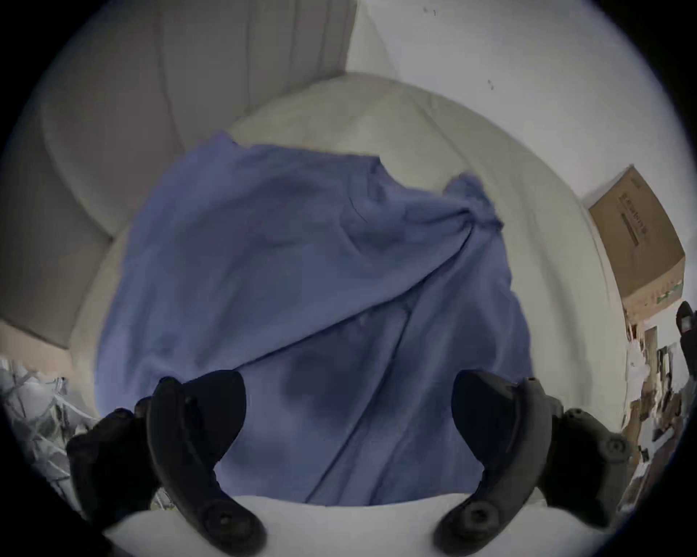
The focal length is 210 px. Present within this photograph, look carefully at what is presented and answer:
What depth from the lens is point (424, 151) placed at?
0.759ft

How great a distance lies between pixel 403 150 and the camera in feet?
0.731

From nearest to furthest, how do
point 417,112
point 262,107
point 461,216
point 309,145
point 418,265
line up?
1. point 418,265
2. point 461,216
3. point 309,145
4. point 262,107
5. point 417,112

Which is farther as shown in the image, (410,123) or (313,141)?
(410,123)

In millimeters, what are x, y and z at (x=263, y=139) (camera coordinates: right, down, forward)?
(-105, -171, 201)

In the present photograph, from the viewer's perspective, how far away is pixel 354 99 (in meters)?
0.298

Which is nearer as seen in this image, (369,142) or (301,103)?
(369,142)

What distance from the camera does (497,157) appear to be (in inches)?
11.62

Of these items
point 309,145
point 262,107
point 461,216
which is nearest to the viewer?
point 461,216

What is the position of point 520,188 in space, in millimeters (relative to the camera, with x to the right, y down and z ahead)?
(304, -162, 259)

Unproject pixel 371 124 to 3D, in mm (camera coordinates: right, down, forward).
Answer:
(33, -227, 247)

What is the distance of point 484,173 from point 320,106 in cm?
28.4

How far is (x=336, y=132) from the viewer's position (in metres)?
0.223

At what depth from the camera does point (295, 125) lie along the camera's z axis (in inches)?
8.81

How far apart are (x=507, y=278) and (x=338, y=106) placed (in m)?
0.355

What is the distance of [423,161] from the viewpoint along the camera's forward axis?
0.218m

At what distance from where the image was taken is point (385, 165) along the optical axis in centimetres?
20.1

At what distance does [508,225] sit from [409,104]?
35.3cm

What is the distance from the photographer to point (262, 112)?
240 mm

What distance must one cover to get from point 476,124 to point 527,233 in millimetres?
416

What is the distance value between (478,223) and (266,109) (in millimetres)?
355

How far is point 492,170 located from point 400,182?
0.694 feet

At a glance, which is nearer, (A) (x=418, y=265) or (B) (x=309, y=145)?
(A) (x=418, y=265)
